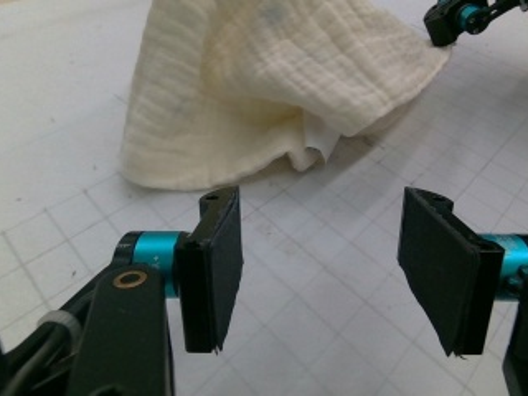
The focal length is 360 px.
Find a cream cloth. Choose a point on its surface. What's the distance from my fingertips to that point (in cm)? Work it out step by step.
Where the fingertips would meet: at (317, 221), depth ≈ 11.4 cm
Cream cloth: at (268, 76), depth ≈ 17.4 cm
Ahead = object depth - fingertip depth = 17.4 - 11.4 = 6.0 cm
Right of the fingertips ≈ -1.9 cm
Down from the fingertips ≈ -6.6 cm
Distance = √(ahead² + right² + down²) = √(6.0² + (-1.9)² + (-6.6)²) = 9.1 cm
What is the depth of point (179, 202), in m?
0.190
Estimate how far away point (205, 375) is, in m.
0.136
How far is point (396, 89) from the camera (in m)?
0.200
